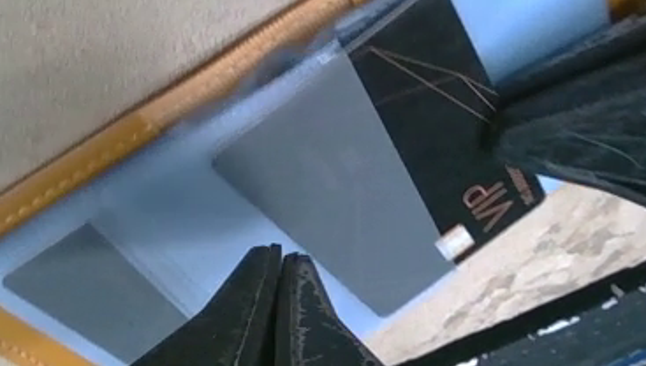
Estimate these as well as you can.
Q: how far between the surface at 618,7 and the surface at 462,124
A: 1.8 inches.
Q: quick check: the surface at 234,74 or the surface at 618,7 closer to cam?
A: The surface at 234,74.
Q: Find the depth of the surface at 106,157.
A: 5.5 inches.
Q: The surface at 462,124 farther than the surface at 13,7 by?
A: 2.1 inches.
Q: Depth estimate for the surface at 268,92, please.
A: 5.6 inches.
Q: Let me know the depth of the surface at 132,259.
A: 6.3 inches.
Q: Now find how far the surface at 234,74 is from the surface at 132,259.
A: 1.9 inches.
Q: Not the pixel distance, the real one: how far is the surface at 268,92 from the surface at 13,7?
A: 1.9 inches.
